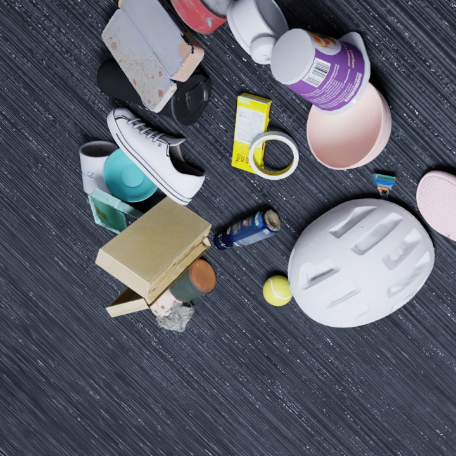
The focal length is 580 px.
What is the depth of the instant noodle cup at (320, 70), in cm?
90.5
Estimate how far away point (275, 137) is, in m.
1.08
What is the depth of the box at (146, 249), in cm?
123.7
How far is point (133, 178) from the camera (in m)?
1.25
